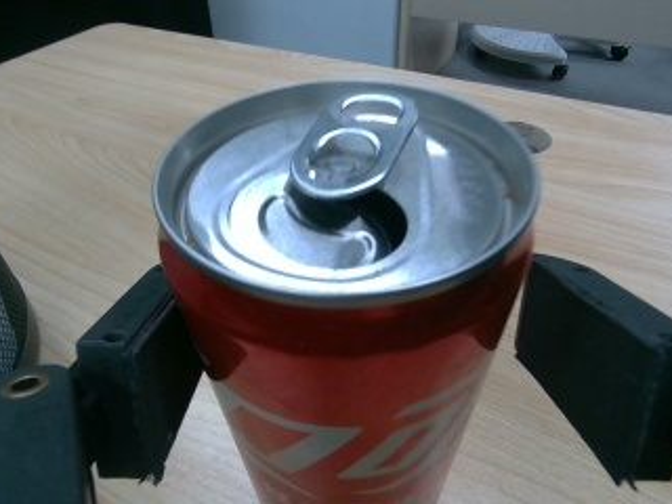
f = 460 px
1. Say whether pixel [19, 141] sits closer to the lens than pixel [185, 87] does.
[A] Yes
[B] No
[A]
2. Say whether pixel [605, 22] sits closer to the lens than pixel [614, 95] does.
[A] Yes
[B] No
[A]
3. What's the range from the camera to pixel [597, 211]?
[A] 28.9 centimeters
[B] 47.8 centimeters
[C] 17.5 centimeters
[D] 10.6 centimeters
[A]
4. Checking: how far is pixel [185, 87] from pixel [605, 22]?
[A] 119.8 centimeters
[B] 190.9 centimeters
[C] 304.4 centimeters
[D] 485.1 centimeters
[A]
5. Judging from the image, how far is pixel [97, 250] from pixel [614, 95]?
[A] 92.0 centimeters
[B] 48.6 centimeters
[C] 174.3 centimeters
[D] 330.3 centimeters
[C]
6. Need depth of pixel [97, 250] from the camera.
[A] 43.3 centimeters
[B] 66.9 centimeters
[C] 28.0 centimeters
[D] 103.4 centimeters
[C]
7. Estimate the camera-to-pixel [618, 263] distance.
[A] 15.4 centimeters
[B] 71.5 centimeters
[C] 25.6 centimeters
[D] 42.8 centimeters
[C]
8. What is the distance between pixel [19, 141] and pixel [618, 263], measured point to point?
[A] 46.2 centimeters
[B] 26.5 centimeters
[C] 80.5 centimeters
[A]
